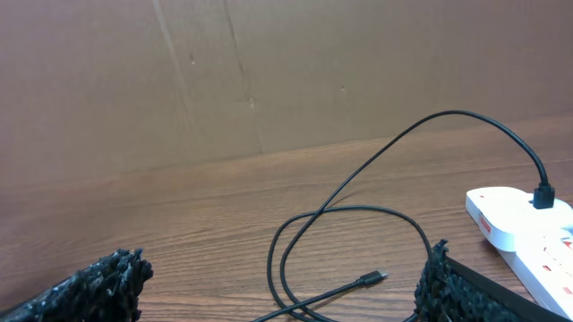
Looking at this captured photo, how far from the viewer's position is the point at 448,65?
20.80 inches

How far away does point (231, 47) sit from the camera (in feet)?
1.882

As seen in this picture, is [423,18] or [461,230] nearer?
[461,230]

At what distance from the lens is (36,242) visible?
20.18 inches

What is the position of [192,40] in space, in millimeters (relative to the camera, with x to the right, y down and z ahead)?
(-182, -238, 578)

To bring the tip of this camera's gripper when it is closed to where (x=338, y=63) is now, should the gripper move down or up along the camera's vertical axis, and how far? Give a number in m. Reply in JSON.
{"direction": "up", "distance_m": 0.220}

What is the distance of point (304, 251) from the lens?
1.169ft

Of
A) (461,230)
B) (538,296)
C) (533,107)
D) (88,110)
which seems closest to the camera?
(538,296)

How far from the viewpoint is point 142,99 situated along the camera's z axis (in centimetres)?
64.7

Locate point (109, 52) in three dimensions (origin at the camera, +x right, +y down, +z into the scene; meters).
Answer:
(-0.371, -0.229, 0.613)

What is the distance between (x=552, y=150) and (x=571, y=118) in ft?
0.450

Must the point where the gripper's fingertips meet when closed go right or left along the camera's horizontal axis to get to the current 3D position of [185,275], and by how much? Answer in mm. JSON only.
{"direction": "left", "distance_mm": 123}

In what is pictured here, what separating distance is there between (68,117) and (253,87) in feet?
1.545

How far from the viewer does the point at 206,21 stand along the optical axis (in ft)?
1.835

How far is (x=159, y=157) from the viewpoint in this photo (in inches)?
27.79

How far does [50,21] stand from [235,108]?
427mm

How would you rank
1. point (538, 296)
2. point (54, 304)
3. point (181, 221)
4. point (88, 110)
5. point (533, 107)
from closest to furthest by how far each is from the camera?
point (54, 304) → point (538, 296) → point (181, 221) → point (533, 107) → point (88, 110)

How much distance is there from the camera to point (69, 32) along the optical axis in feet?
1.993

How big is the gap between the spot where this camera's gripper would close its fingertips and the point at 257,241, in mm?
307

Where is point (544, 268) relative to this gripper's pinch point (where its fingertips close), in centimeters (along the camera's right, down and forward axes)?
(22.2, 5.8, 15.1)

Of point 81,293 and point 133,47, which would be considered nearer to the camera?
point 81,293

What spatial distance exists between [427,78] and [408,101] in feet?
0.172

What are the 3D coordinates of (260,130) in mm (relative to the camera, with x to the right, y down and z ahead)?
(-52, -65, 637)

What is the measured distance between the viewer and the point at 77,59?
630 mm

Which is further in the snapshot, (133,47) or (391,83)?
(133,47)

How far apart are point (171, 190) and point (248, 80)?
27.3 cm

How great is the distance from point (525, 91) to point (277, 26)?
471mm
